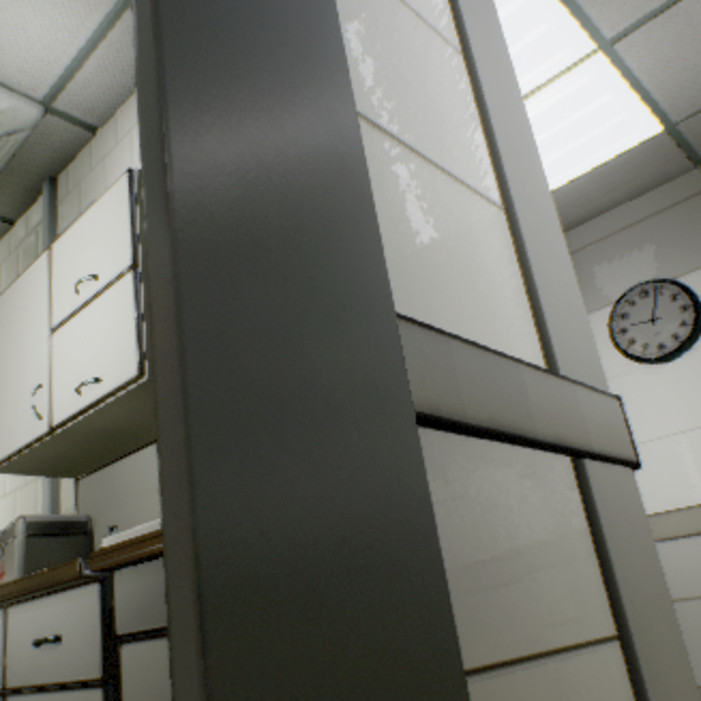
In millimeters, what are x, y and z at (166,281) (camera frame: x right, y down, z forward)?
(-200, -72, 727)

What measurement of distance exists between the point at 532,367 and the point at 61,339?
1817 millimetres

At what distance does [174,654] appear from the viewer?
599 mm

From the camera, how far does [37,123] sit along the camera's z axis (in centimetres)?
338

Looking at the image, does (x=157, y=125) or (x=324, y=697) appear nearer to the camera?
(x=324, y=697)

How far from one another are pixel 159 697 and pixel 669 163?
4596 millimetres

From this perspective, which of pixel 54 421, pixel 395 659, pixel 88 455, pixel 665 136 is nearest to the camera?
pixel 395 659

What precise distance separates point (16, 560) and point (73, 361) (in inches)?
29.4

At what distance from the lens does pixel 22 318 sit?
9.14 ft

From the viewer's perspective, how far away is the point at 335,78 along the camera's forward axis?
1162mm

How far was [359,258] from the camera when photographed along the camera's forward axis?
3.32ft

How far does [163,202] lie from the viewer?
76 cm

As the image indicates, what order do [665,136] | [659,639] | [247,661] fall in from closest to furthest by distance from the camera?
[247,661] < [659,639] < [665,136]

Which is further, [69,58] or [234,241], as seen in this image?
[69,58]

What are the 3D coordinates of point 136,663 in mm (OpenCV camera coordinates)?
(-522, 761, 1582)

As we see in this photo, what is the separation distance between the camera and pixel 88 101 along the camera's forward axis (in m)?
3.38

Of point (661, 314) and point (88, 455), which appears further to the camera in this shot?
point (661, 314)

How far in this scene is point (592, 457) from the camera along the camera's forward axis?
4.95 feet

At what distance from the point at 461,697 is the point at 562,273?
1.26 metres

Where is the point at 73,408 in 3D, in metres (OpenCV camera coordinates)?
(-0.98, 0.21, 2.34)

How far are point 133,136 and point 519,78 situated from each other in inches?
79.8

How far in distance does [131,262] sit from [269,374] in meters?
1.64

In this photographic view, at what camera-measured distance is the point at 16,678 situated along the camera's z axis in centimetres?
194
